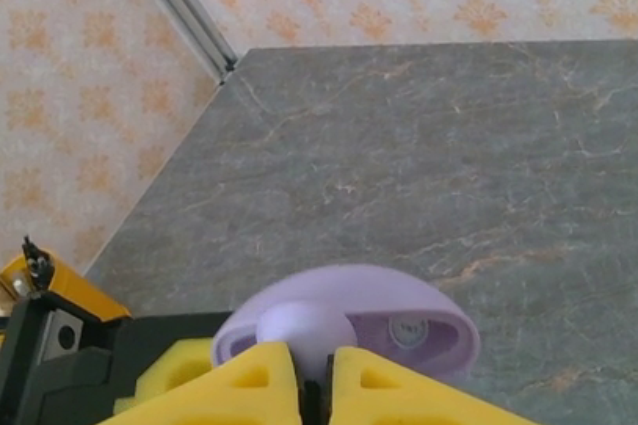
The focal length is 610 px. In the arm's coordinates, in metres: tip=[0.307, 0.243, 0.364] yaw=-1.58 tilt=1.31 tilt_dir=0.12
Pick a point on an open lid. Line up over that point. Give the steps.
Open lid: pixel (417, 328)
Going straight down, the gripper lands at: (322, 379)
Gap right in the picture ≈ 0.012 m
Gap up in the picture ≈ 0.014 m
Picture right, in the arm's axes = (cos(yaw), sin(yaw)) = (cos(-1.58), sin(-1.58)) = (-0.009, -1.000)
Picture up, in the arm's axes = (-sin(yaw), cos(yaw)) = (1.000, -0.009)
Move = gap right × picture right + gap up × picture up = 0.012 × (-0.009, -1.000) + 0.014 × (1.000, -0.009) = (0.014, -0.012) m
Target = tip + move = (0.307, 0.243) + (0.014, -0.012) = (0.321, 0.231) m
Length of the move = √(0.014² + (-0.012)²) = 0.018 m
Lined up already (within 0.02 m)? 0.018 < 0.02, so yes
